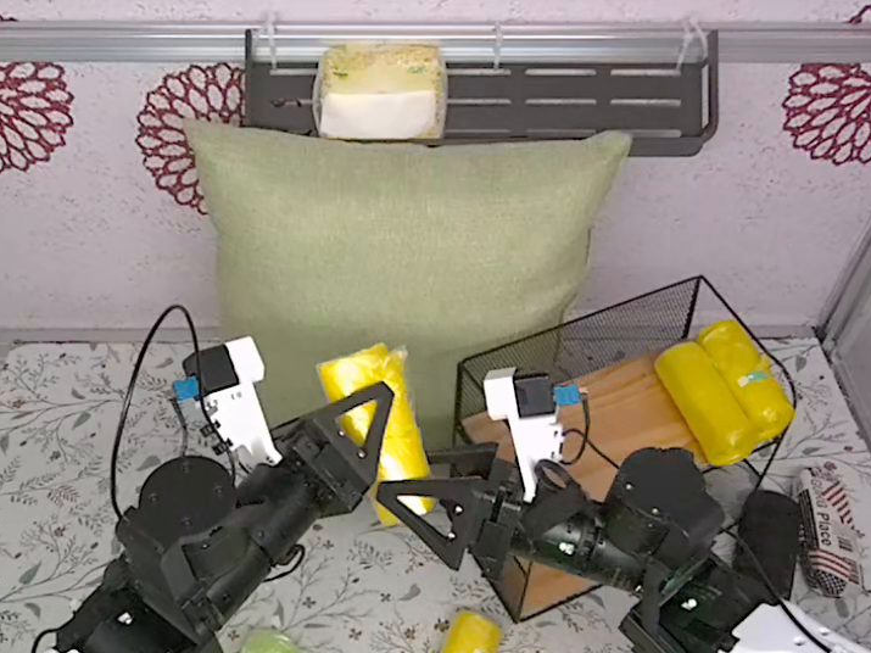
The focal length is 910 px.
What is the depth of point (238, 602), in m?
0.593
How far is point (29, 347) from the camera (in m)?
1.244
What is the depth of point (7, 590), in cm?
99.5
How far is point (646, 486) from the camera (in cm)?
57.7
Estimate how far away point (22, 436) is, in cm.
113.5
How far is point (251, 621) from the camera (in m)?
0.972
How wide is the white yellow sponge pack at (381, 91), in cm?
13.0
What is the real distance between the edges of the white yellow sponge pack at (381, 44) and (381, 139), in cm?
9.7
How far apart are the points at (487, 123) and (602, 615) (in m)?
0.536
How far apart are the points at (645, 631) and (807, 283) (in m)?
0.812
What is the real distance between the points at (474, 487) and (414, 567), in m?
0.412
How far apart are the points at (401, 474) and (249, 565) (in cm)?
13.8
